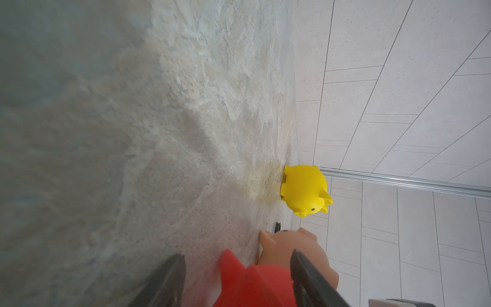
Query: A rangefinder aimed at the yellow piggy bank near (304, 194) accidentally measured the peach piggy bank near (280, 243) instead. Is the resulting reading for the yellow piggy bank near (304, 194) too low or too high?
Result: Too low.
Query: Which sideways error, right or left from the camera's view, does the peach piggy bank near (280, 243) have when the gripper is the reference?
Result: Right.
